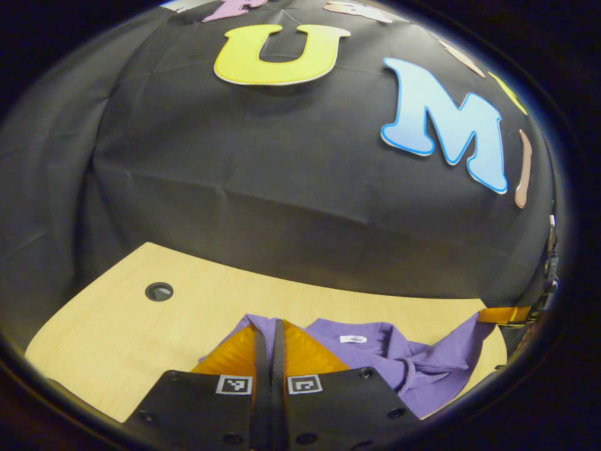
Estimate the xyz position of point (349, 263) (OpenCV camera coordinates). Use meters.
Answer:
(0.112, 0.096, 0.440)

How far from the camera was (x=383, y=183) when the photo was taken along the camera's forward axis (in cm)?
38.2

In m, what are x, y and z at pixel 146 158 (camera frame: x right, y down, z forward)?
(-0.430, -0.228, 0.417)

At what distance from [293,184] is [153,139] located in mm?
431

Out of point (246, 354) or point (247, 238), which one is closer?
point (246, 354)

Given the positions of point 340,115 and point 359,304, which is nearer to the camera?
point 340,115

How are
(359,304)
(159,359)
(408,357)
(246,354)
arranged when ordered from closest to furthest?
(246,354) < (159,359) < (408,357) < (359,304)

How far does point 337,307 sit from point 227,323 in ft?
0.76

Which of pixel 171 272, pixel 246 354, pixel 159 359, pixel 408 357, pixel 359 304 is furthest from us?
pixel 359 304

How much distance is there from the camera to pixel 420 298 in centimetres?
47.4

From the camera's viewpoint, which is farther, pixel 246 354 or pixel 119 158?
pixel 119 158

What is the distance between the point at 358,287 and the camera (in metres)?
0.47

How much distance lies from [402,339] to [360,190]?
1.143 feet

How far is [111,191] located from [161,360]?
0.66m

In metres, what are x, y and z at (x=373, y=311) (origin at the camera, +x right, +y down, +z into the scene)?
(0.176, 0.220, 0.403)

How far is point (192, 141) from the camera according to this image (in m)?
0.40

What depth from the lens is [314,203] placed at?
0.41 meters

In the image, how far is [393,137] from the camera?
35.4 cm

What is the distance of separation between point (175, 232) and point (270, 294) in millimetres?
319

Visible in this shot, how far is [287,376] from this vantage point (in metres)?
0.07

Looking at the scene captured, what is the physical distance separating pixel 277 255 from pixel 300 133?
30.6 centimetres

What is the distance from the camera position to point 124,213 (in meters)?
0.48

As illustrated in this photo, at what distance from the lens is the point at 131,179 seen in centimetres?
43.9
